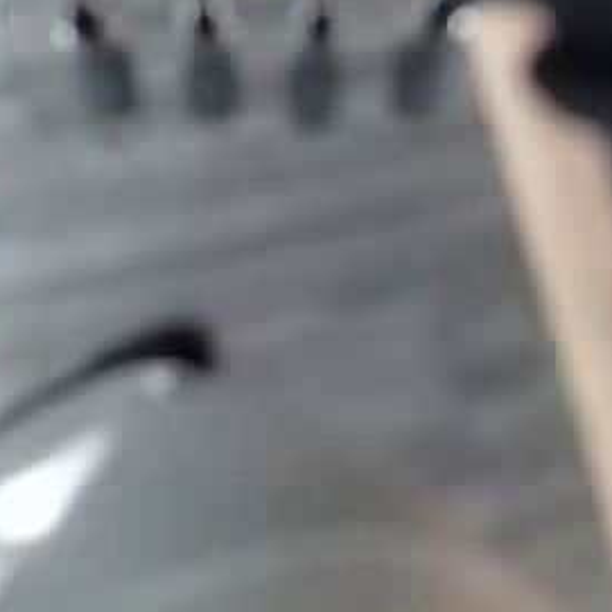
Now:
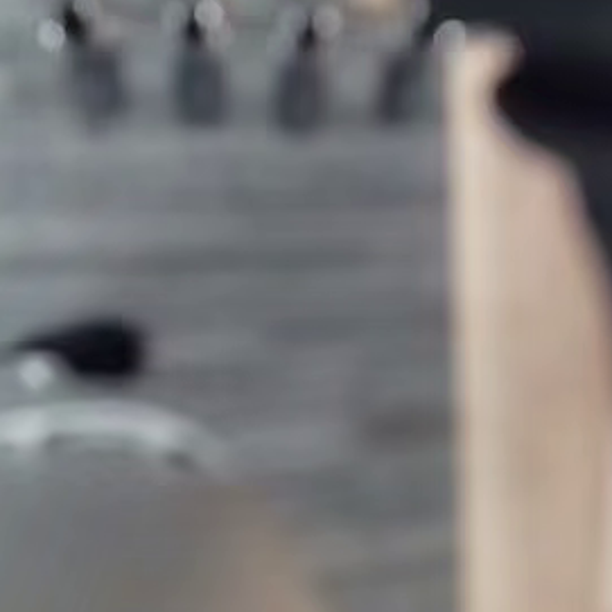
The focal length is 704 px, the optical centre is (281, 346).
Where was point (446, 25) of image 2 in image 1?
on the gripper
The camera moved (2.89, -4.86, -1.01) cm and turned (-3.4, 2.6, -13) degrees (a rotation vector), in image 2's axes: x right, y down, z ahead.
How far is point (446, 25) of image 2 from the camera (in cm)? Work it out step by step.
Match in image 1: it moves with the camera, so can't triangulate
Depth by eye ≈ 10.1 cm
